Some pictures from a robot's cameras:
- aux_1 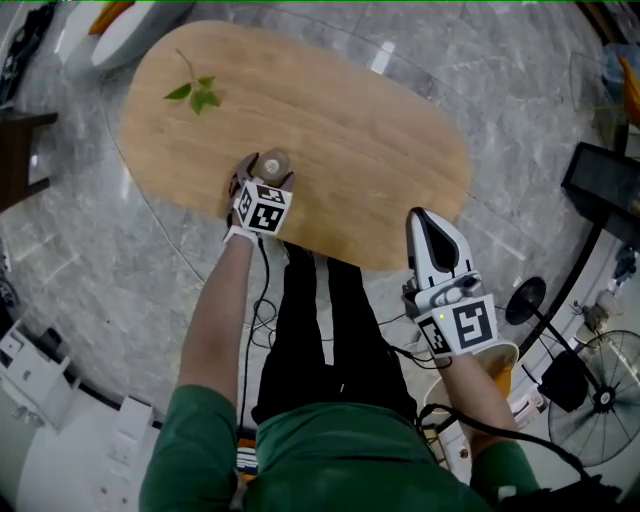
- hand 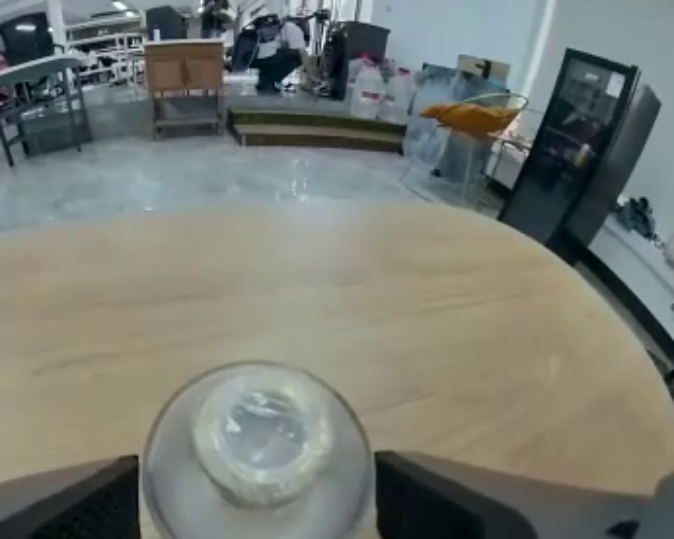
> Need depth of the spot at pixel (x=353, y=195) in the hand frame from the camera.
175 cm
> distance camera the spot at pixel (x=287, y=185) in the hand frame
168 cm
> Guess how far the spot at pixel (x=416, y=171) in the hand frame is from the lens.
242 cm
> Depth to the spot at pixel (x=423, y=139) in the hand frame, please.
252 cm
